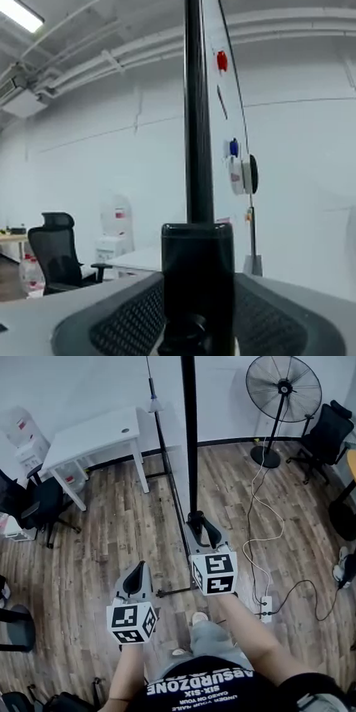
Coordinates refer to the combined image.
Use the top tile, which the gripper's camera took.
From this vantage point, how far off is pixel (x=174, y=73), in m?
=> 2.24 meters
How much distance separates the camera from pixel (x=318, y=137), in m?
=> 1.53 meters
Could you check which is nearer to the camera, pixel (x=265, y=66) or pixel (x=306, y=257)?
=> pixel (x=306, y=257)
Estimate how far from the lens pixel (x=263, y=202) is. In m, please.
=> 1.66 meters
Distance of pixel (x=273, y=59) from the lens, in m?
=> 1.80 meters
depth from camera for pixel (x=268, y=132)
In m, please.
=> 1.72 meters
